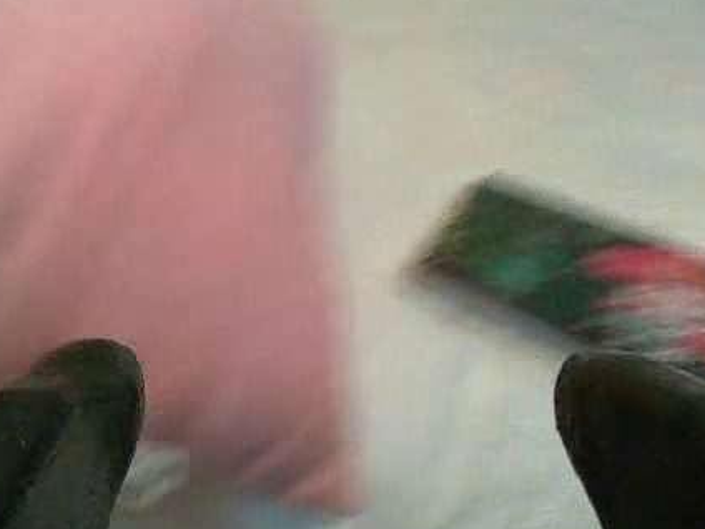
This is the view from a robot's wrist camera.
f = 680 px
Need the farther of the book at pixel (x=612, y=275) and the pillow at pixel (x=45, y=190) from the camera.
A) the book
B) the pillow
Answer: A
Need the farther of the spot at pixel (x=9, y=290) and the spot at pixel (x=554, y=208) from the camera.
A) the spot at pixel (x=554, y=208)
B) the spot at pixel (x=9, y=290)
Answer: A
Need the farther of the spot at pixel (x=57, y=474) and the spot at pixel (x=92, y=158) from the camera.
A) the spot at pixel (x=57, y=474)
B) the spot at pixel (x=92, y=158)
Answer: B
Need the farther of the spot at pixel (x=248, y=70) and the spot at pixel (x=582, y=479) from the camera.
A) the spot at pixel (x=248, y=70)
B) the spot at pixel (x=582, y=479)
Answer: A
